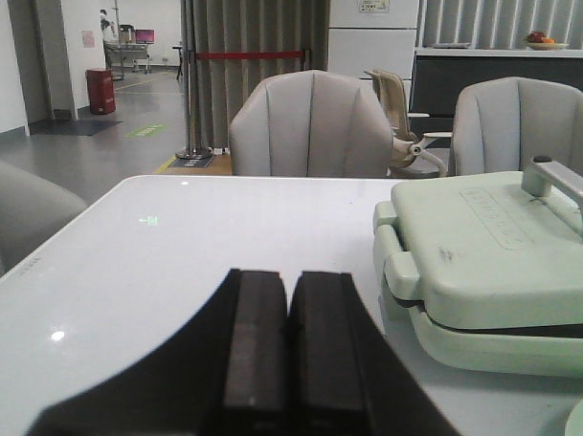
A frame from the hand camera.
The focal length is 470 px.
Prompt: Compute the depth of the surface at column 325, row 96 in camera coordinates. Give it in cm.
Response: Depth: 145.0 centimetres.

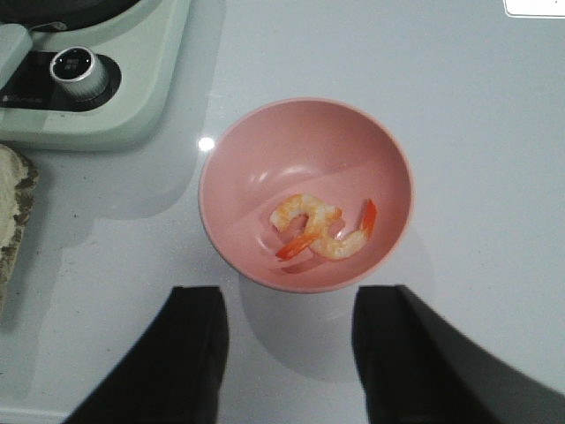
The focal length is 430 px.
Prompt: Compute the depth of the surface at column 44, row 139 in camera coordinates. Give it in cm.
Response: Depth: 31.2 centimetres.

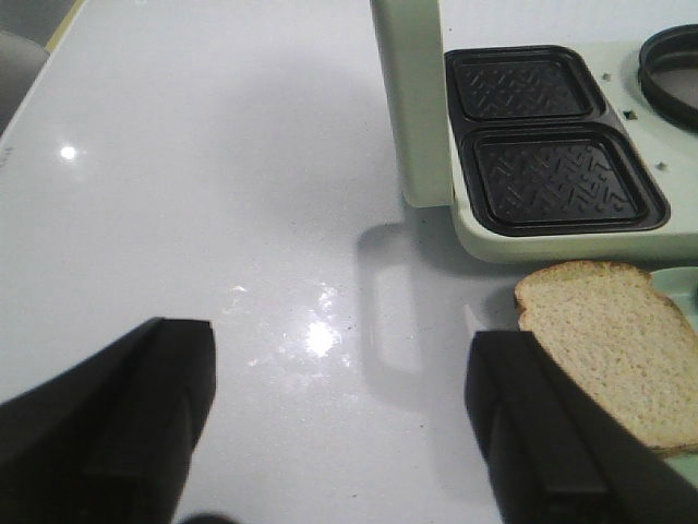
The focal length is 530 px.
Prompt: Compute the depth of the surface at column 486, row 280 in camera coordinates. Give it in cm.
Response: Depth: 42.0 centimetres.

